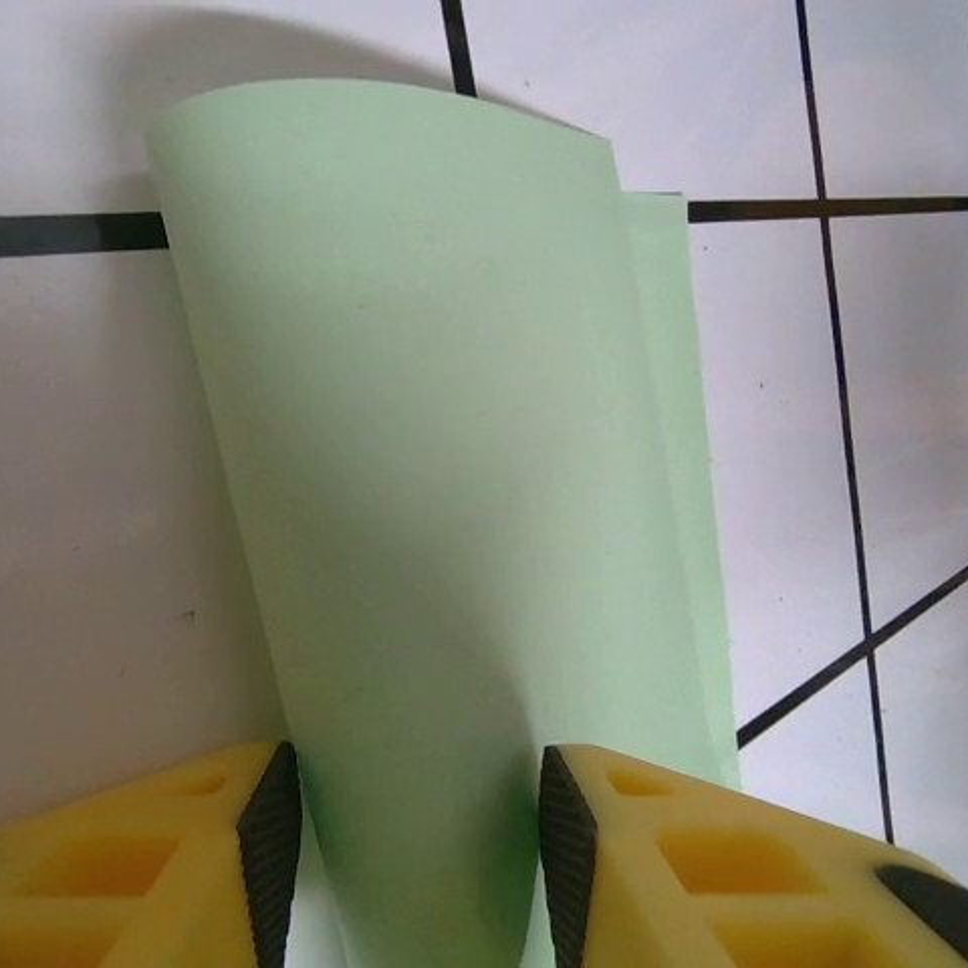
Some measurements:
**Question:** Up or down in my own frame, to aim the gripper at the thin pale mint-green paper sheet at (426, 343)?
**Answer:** Up.

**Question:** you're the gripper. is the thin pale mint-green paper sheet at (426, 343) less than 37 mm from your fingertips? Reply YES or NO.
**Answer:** NO.

